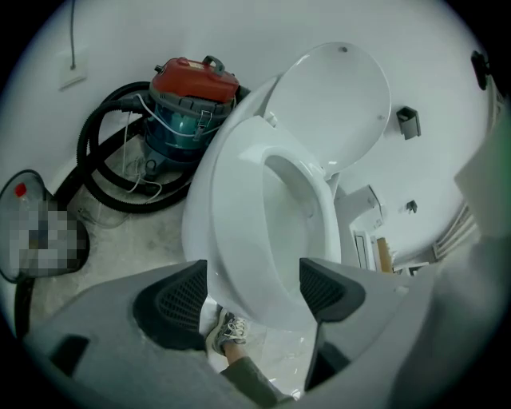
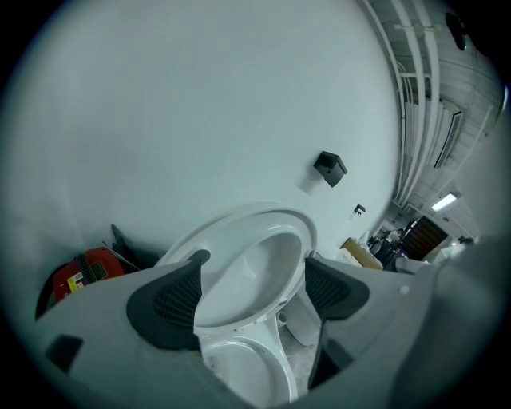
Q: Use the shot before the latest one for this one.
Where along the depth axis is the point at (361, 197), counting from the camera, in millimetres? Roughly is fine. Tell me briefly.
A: The point at (361, 197) is at a depth of 646 millimetres.
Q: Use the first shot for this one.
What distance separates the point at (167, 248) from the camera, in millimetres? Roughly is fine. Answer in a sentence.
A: The point at (167, 248) has a depth from the camera of 384 millimetres.
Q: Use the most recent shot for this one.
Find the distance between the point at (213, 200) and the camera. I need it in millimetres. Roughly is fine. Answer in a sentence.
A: The distance between the lens and the point at (213, 200) is 481 millimetres.
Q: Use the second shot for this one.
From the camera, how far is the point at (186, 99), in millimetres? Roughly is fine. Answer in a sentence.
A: The camera is separated from the point at (186, 99) by 268 millimetres.
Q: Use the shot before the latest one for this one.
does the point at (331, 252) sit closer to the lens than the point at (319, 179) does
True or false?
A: True
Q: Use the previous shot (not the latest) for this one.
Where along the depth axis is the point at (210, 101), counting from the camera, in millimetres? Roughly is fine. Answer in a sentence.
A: Along the camera's viewing axis, the point at (210, 101) is 309 millimetres out.
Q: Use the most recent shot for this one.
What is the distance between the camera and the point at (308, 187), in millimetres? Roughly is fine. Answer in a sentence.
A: Judging by eye, the point at (308, 187) is 680 millimetres from the camera.
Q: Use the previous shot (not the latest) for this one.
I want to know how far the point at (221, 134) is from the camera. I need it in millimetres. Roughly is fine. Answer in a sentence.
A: In camera coordinates, the point at (221, 134) has a depth of 181 millimetres.
